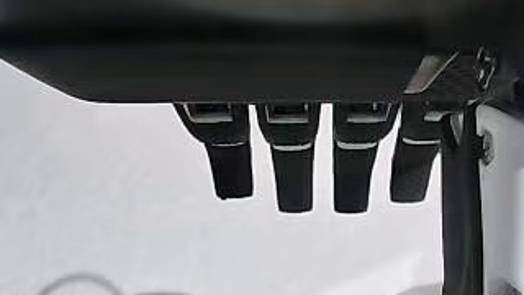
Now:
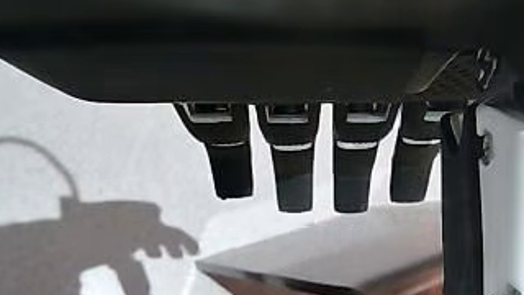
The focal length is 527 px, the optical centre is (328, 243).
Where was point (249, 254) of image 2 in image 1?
out of view
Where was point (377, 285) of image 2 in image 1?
out of view
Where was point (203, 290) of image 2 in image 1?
out of view
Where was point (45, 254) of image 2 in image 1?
out of view
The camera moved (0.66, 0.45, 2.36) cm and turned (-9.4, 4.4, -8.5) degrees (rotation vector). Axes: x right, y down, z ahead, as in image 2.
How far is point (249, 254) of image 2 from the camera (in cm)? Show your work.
Match in image 1: out of view, so can't triangulate
Estimated depth ≈ 70.3 cm
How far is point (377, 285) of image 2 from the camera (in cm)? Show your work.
Match in image 1: out of view, so can't triangulate
Estimated depth ≈ 35.9 cm
